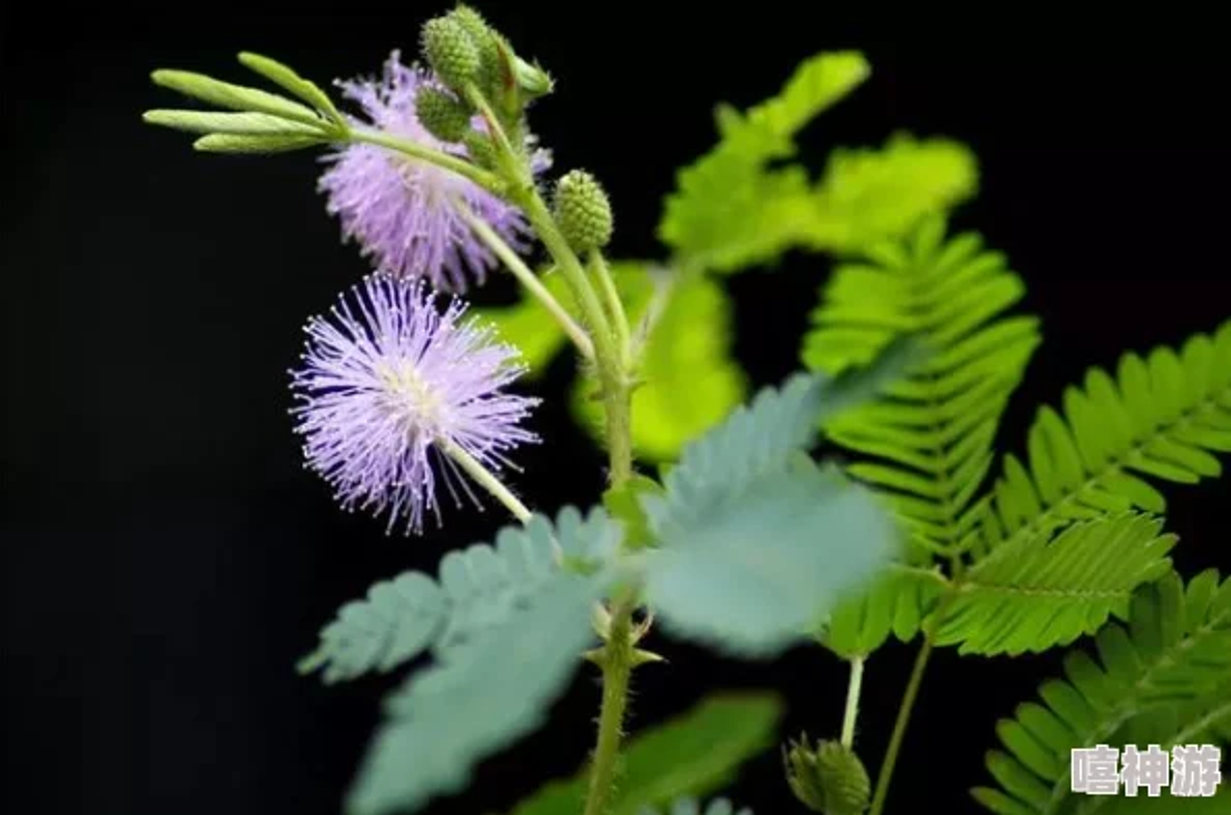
If you measured straight from the green flower bud at pixel (827, 778) to the spot at pixel (394, 239) with a ruler, what would you get? I need it in centimetres.
7.3
Distance of the plant branch at pixel (432, 158) relative to the purple flower at pixel (403, 399)? I need it in centimetres.
2.2
What distance is the green flower bud at pixel (827, 778) from the camera at? I need it in centimetres.
24.0
Is it more than 40 centimetres from the camera to the purple flower at pixel (403, 399)?
no
Give the depth of the green leaflet at pixel (935, 392) relative to the camera. I need it in centimetres.
24.1
What's the camera depth reading for the plant branch at pixel (432, 158)? I need it in centimetres.
24.8
